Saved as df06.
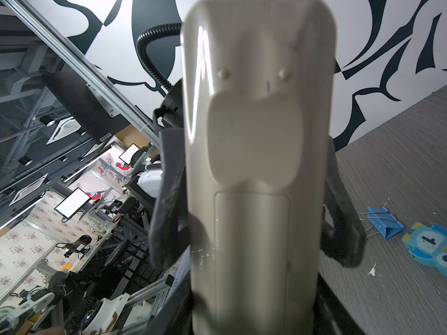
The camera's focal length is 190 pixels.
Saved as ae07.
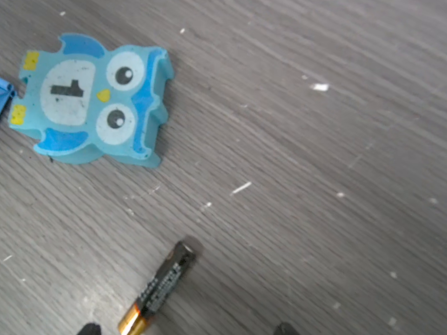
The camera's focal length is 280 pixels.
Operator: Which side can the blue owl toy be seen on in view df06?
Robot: right
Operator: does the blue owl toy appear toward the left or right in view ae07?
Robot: left
